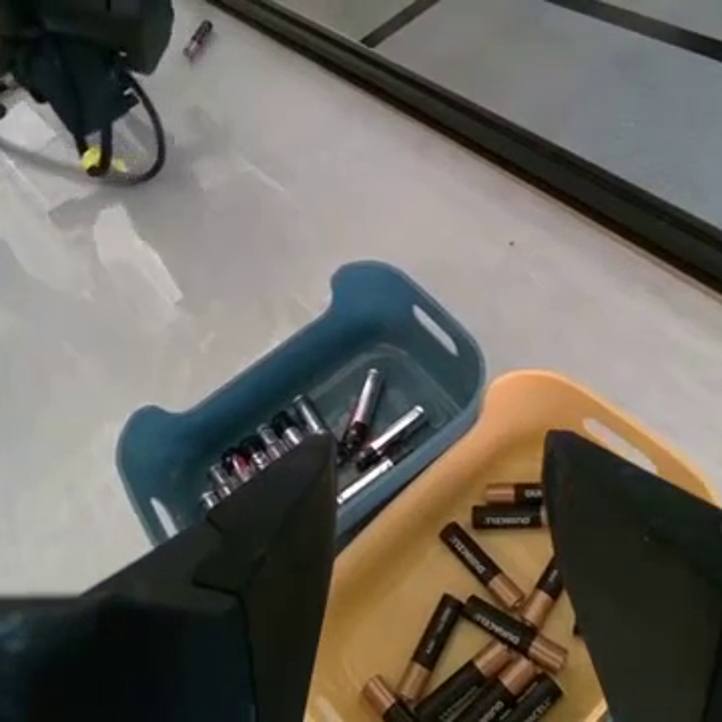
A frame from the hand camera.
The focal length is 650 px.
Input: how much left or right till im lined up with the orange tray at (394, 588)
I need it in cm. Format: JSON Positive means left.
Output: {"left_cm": 0.5}
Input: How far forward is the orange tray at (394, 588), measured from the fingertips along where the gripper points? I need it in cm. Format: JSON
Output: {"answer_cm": 13.2}
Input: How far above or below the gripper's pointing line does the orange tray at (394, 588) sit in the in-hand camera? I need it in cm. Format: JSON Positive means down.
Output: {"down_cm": 13.5}
